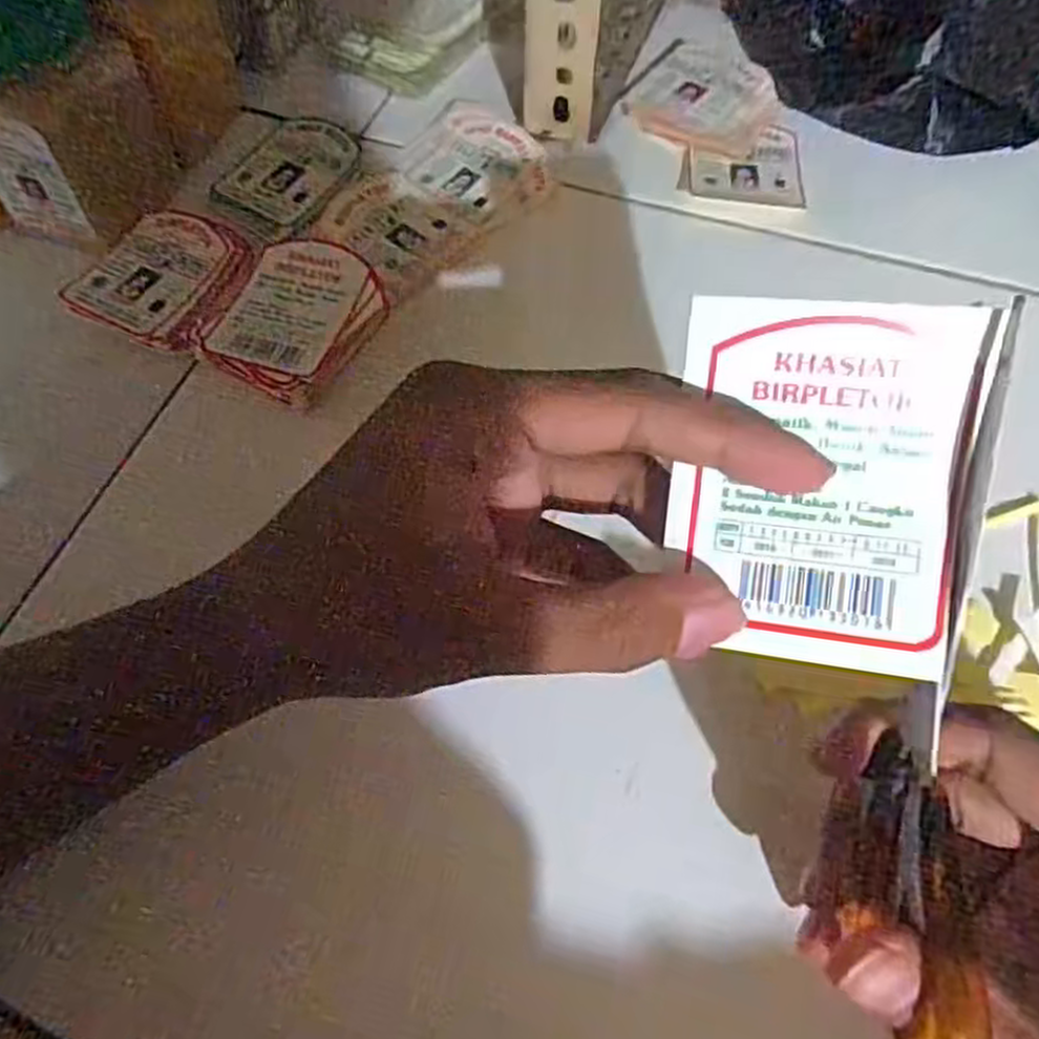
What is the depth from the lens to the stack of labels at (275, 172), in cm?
40.5
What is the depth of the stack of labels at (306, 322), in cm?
34.7
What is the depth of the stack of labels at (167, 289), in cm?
36.8
